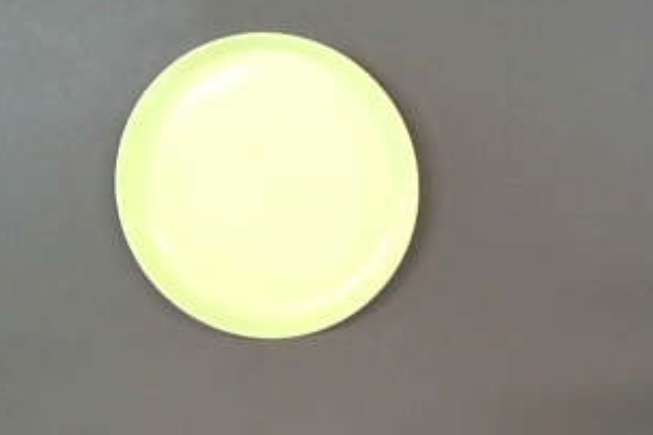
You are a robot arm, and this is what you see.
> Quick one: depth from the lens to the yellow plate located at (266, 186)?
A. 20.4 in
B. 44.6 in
A
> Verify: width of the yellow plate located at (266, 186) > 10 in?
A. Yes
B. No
B
